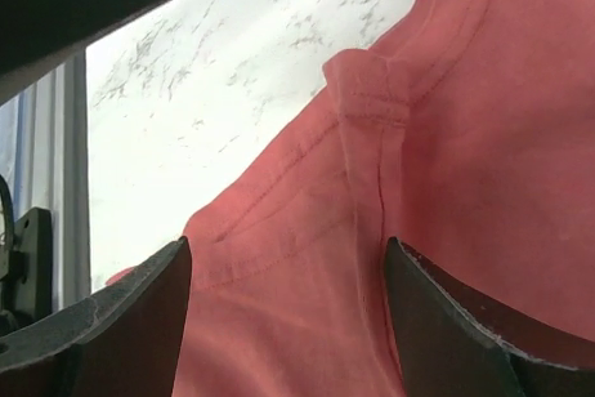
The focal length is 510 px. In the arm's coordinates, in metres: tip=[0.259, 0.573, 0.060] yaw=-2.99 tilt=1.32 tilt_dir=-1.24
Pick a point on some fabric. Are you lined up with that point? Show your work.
Fabric: at (518, 132)
Where the gripper would land, going straight down: (348, 275)
Error right in the picture ≈ 0.064 m
Error up in the picture ≈ 0.035 m
Picture right, in the arm's axes = (cos(yaw), sin(yaw)) = (cos(-2.99), sin(-2.99)) = (-0.989, -0.151)
Picture up, in the arm's axes = (-sin(yaw), cos(yaw)) = (0.151, -0.989)
Move = error right · picture right + error up · picture up = 0.064 · (-0.989, -0.151) + 0.035 · (0.151, -0.989) = (-0.058, -0.044) m
New position = tip + move = (0.259, 0.573) + (-0.058, -0.044) = (0.201, 0.529) m
Length of the move = √((-0.058)² + (-0.044)²) = 0.073 m
Lined up (within 0.02 m)? 0.073 ≥ 0.02, so no
